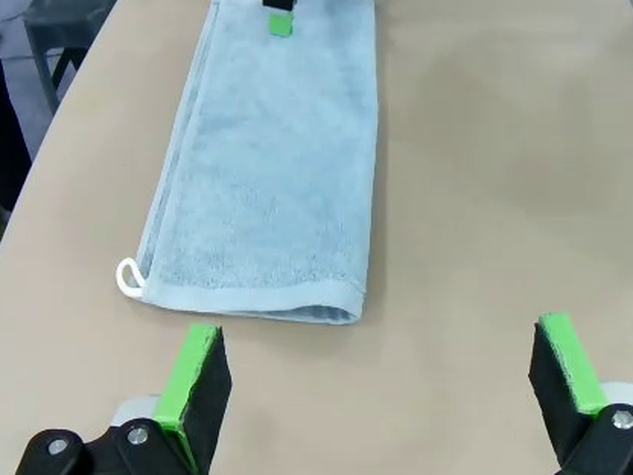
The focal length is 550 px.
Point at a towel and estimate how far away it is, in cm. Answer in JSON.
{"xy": [256, 232], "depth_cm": 40.7}
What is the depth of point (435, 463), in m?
0.32
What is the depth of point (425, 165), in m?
0.45
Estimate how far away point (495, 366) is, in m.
0.36
